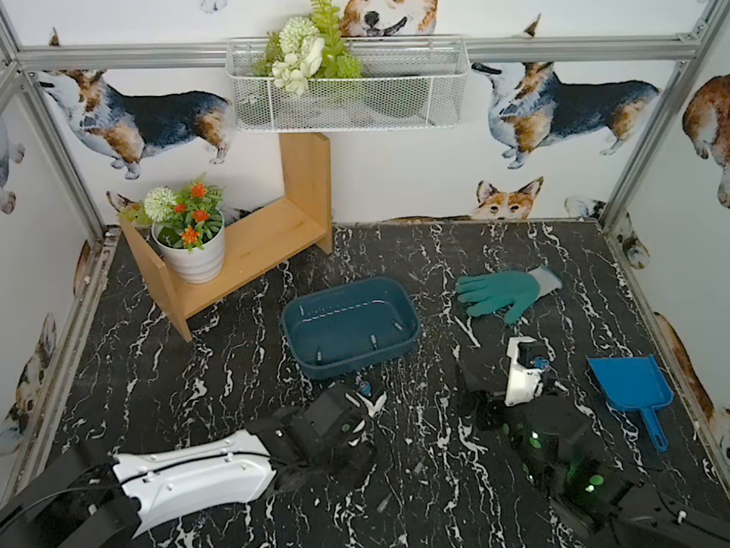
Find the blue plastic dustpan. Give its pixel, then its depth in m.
(637, 382), 0.974 m
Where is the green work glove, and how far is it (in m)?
(517, 291), 1.104 m
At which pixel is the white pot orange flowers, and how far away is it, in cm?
(188, 230), 94.3 cm
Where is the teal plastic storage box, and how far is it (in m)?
(329, 329), 1.076 m
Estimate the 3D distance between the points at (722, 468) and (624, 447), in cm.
19.0
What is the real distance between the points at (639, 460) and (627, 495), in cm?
34.4
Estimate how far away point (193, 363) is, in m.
1.020
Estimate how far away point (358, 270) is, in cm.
116.2
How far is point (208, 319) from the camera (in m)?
1.086
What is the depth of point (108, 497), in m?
0.474
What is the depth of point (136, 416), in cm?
95.1
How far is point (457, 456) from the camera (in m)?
0.898
